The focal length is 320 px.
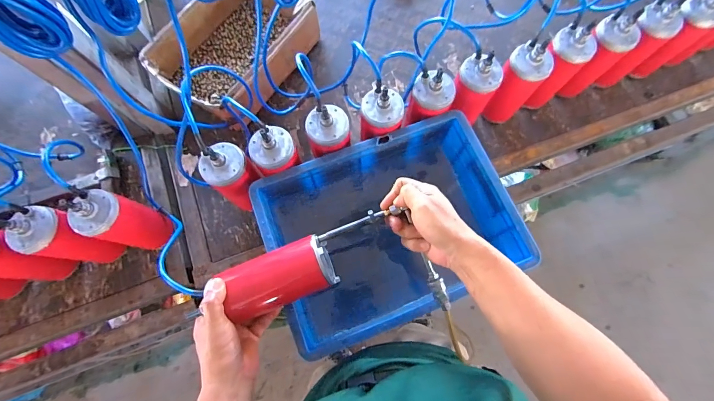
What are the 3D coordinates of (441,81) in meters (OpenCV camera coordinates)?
(0.144, -0.204, 0.554)

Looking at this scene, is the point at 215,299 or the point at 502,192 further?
the point at 502,192

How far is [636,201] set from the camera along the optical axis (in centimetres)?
154.0

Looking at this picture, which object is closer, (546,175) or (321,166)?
(321,166)

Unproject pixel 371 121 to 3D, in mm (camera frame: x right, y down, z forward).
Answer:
(24, -135, 556)

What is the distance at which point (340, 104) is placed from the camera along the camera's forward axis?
2.453 ft

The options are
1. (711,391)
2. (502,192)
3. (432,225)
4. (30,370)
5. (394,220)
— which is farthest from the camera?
(711,391)

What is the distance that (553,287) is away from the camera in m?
1.416

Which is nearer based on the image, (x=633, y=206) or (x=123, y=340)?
(x=123, y=340)

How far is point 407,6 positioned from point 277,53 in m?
0.368

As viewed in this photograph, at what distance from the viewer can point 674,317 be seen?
144.8 cm

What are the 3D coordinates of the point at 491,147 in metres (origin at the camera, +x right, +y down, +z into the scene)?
(0.291, -0.114, 0.700)

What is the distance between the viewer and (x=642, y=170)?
154.7 centimetres

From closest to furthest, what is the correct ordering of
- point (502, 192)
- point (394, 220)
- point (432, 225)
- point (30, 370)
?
point (432, 225), point (394, 220), point (502, 192), point (30, 370)

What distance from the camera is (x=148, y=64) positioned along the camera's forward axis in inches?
26.44

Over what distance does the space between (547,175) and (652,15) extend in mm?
333

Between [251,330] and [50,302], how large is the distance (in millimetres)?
476

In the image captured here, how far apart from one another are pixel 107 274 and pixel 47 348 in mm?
891

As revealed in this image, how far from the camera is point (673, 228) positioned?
1.483 metres

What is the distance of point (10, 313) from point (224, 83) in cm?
63.3

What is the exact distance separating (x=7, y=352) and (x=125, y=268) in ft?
0.906

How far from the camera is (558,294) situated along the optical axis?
1409 millimetres

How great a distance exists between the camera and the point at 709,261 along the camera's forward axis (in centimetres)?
145.3
